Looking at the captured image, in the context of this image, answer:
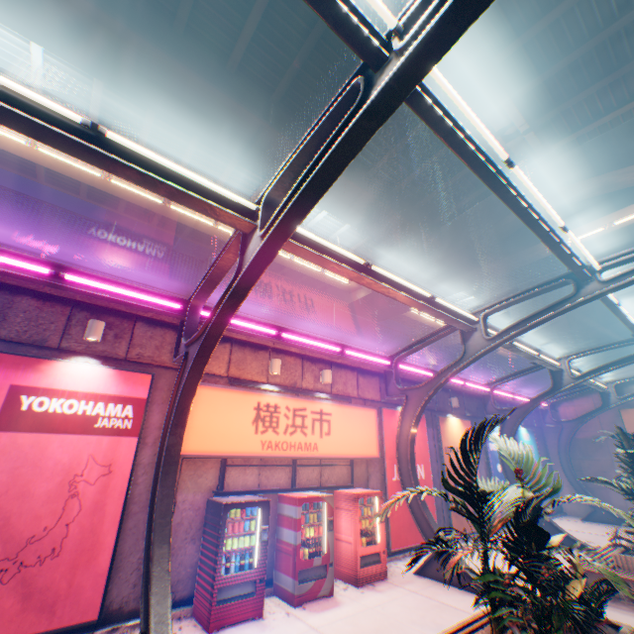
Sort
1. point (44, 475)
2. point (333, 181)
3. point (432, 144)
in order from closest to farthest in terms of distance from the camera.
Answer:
1. point (333, 181)
2. point (44, 475)
3. point (432, 144)

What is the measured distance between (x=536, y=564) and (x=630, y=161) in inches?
597

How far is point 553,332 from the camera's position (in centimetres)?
2134

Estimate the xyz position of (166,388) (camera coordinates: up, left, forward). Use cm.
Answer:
(-168, 351, 742)

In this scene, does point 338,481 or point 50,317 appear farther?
point 338,481

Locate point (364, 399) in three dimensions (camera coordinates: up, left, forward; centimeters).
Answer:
(-295, -168, 1132)

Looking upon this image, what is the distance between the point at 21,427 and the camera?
562 centimetres

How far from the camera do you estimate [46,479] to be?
5613 millimetres

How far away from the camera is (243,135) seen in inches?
466

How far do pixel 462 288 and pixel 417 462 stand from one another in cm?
1157

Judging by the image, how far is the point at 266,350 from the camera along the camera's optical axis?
9383mm

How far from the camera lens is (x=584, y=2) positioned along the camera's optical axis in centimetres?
952

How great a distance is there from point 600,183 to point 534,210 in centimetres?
1125

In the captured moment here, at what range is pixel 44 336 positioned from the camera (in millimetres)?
6277

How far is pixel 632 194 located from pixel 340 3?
15946mm

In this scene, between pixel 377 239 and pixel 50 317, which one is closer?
pixel 50 317

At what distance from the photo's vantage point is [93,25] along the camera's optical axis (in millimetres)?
8859

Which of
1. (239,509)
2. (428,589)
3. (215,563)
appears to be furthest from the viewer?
(428,589)

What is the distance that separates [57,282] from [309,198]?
5.03 metres

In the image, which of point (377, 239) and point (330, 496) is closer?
point (330, 496)

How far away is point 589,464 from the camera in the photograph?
18234 mm

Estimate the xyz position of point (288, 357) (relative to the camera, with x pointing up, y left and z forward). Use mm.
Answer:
(-1239, 872, 9789)

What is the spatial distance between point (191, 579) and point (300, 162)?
27.2 feet
